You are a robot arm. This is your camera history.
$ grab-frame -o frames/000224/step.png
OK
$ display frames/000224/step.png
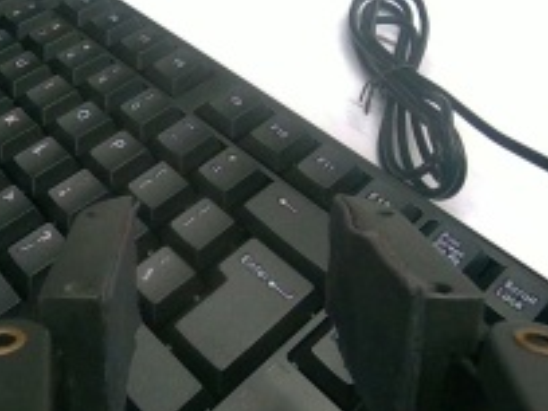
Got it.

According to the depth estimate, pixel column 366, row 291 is 89 mm from the camera.
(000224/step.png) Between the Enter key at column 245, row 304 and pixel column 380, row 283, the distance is 66 mm.
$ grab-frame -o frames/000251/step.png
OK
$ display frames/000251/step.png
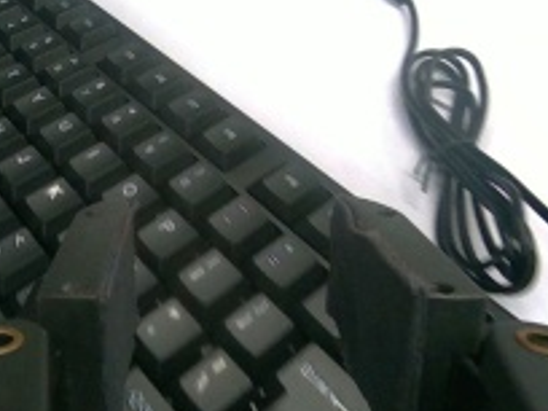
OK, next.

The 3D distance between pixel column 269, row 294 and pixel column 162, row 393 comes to 39 mm.
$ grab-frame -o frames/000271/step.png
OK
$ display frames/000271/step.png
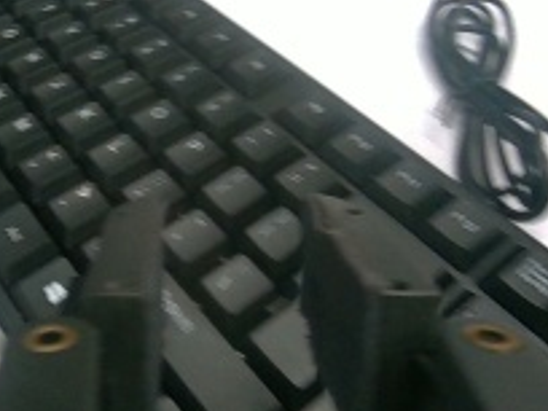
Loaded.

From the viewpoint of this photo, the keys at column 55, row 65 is 196 mm away.
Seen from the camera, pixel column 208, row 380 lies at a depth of 133 mm.
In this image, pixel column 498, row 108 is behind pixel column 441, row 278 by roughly 55 mm.
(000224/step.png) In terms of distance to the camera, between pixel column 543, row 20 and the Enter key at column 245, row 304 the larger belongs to pixel column 543, row 20.
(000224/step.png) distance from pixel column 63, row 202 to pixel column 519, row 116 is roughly 172 mm
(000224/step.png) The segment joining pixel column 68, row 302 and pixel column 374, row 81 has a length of 179 mm.
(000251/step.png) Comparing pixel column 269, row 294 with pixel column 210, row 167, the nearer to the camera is pixel column 269, row 294.
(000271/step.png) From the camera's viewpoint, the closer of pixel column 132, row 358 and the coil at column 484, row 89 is pixel column 132, row 358.
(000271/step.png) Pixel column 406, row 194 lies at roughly 170 mm from the camera.
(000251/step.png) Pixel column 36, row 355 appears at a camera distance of 64 mm.
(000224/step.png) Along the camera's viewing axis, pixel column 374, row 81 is 227 mm out.
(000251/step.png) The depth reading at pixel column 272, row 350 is 147 mm.
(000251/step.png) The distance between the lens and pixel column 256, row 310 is 153 mm.
